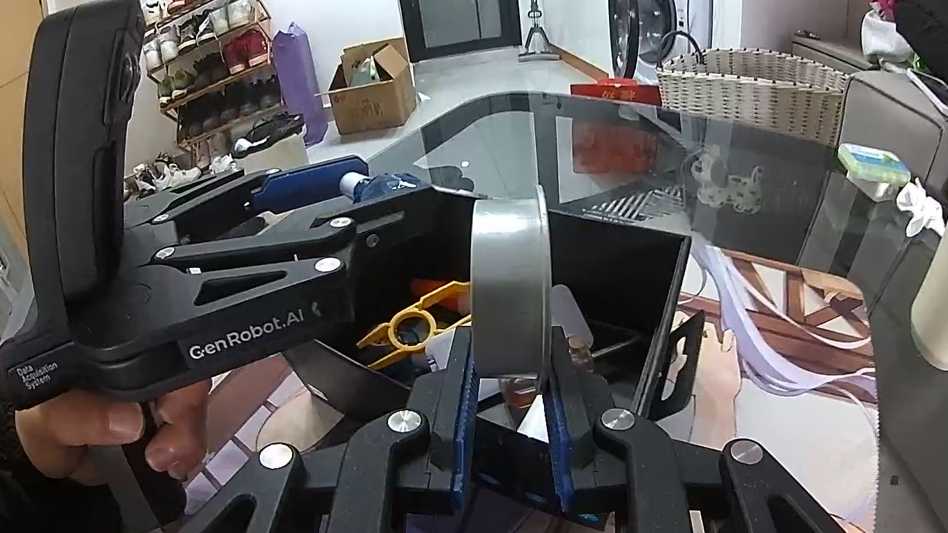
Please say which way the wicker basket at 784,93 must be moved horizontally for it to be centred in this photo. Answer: Left
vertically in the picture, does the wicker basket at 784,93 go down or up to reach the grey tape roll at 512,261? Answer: Down
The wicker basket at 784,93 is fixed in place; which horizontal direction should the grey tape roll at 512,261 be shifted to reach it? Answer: Right
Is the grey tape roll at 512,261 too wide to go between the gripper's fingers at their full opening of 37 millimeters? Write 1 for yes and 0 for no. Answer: 0
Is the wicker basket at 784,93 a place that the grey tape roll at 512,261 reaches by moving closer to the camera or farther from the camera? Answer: Farther
